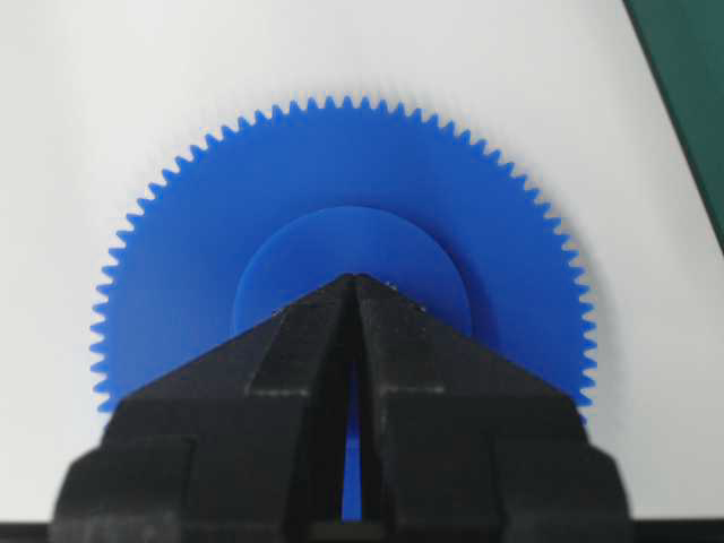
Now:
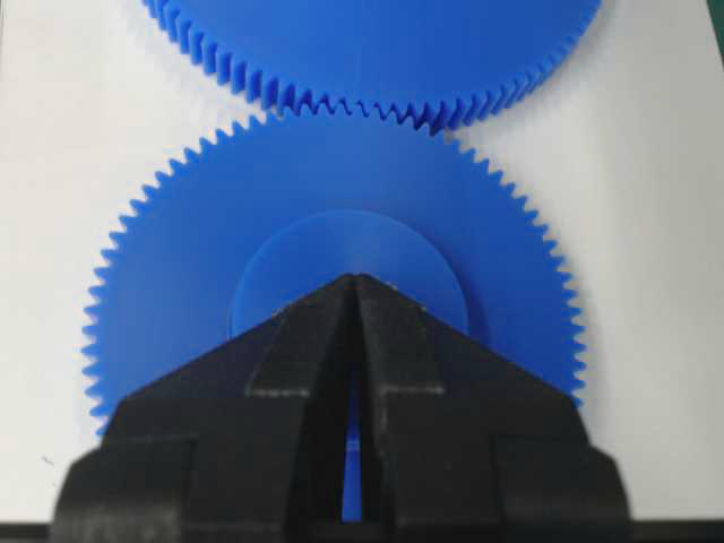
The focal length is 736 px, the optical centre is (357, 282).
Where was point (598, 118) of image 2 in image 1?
out of view
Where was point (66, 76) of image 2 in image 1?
out of view
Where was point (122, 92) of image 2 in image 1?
out of view
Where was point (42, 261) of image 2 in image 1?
out of view
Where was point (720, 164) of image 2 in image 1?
out of view
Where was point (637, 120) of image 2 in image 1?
out of view
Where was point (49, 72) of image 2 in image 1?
out of view
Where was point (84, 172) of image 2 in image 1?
out of view
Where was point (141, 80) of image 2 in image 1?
out of view
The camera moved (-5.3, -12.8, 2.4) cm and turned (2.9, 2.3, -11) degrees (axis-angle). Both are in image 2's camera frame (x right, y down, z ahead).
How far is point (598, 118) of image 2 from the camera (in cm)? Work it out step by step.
Match in image 1: out of view, so can't triangulate
Estimated depth ≈ 21.4 cm
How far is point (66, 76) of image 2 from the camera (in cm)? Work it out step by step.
Match in image 1: out of view, so can't triangulate
Estimated depth ≈ 20.4 cm
